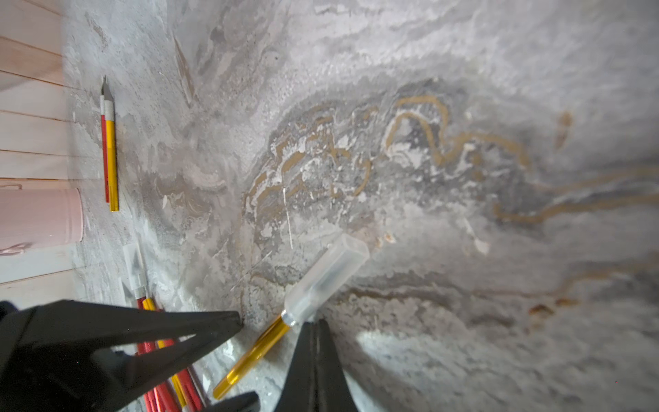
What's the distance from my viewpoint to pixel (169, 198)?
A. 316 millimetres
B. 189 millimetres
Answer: B. 189 millimetres
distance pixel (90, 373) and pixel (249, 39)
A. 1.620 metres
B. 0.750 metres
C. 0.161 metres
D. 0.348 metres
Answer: C. 0.161 metres
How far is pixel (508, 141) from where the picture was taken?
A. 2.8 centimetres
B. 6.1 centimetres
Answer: B. 6.1 centimetres
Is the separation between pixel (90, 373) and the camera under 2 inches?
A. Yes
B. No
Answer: B. No
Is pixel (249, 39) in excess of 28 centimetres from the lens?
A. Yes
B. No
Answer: B. No
